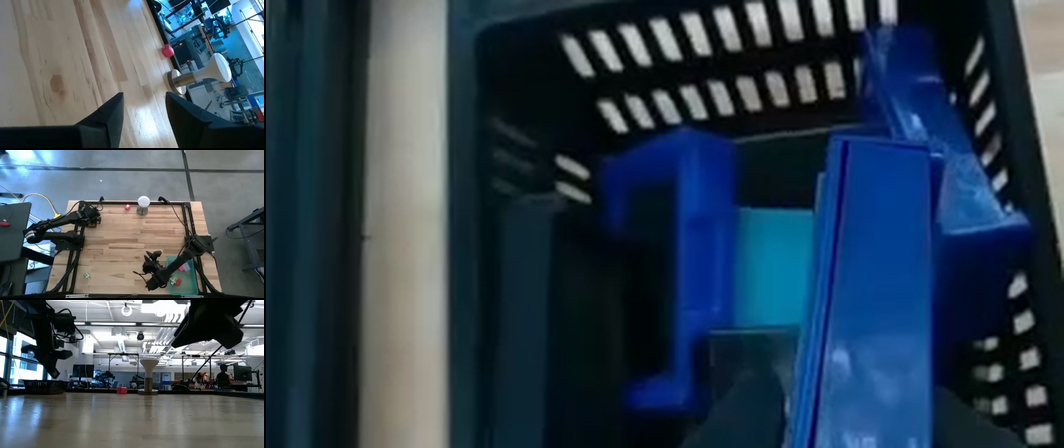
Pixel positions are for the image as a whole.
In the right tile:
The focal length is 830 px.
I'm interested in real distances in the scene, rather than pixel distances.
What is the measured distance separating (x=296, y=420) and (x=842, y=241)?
170mm

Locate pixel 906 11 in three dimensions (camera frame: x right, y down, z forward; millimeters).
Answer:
(51, -45, 174)

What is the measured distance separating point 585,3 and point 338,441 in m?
0.125

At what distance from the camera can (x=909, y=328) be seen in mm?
79

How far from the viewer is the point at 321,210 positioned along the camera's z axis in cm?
22.6

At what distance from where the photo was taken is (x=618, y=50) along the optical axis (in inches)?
7.51

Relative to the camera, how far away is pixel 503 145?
19.0 cm

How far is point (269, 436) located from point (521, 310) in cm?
8.2

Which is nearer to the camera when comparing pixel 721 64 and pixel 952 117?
pixel 952 117

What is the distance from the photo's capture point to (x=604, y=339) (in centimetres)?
18.2

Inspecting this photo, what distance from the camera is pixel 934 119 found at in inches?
6.20

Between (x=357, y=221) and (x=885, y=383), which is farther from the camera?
(x=357, y=221)

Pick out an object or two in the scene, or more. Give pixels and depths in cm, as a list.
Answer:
- black slotted basket (1008, 147): 14.7 cm

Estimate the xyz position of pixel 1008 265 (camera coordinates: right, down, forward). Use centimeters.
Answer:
(5.9, 0.7, 13.7)

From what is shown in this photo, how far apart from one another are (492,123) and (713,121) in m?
0.054

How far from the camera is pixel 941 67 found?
0.557 ft

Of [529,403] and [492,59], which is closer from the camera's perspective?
[529,403]

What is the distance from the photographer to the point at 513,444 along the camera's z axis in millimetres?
166
